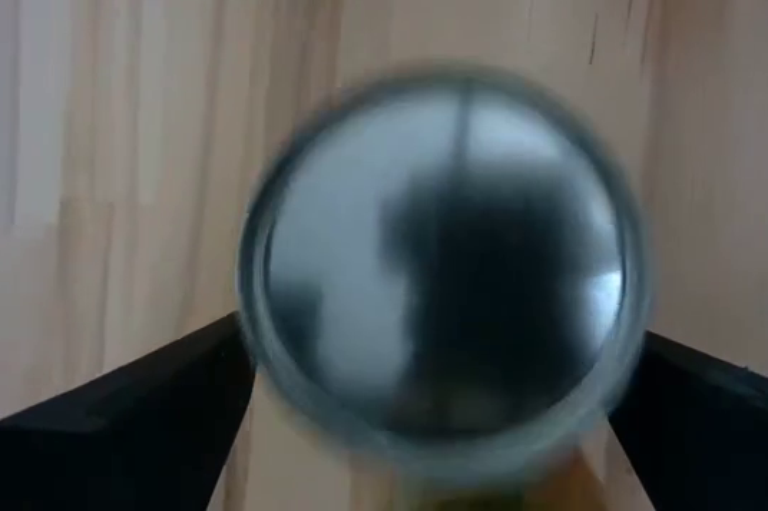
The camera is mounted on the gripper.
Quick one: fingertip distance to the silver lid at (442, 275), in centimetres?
From the fingertips, the distance to the silver lid at (442, 275) comes to 4.0 centimetres.

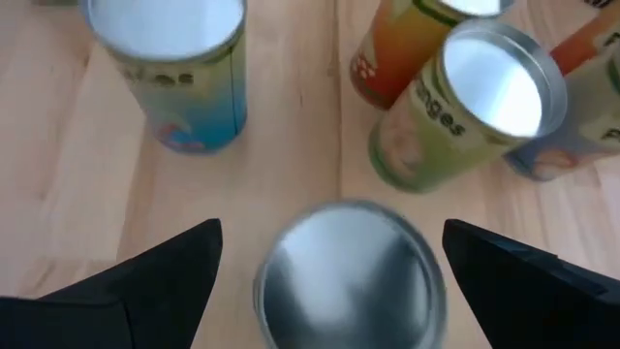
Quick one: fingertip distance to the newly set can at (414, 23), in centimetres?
From the fingertips, the distance to the newly set can at (414, 23) comes to 13.5 centimetres.

